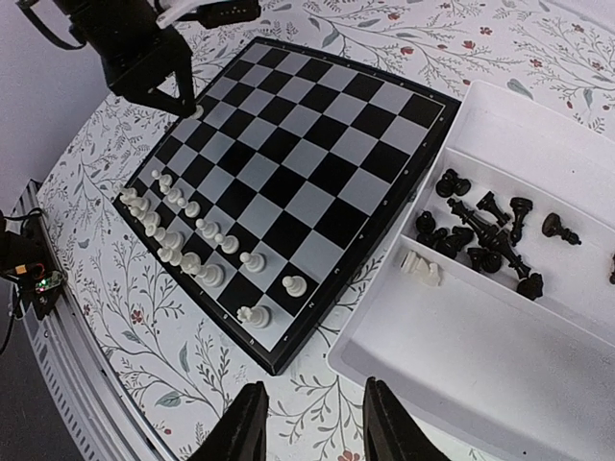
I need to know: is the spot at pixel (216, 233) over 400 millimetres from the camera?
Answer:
no
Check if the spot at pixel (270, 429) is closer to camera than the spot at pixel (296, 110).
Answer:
yes
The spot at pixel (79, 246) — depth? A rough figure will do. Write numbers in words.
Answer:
three hundred sixty-five millimetres
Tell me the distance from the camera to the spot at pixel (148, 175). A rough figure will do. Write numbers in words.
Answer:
three hundred forty millimetres
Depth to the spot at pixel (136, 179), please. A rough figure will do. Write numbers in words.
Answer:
three hundred forty-four millimetres
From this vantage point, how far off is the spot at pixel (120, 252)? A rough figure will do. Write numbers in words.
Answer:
three hundred thirty-six millimetres
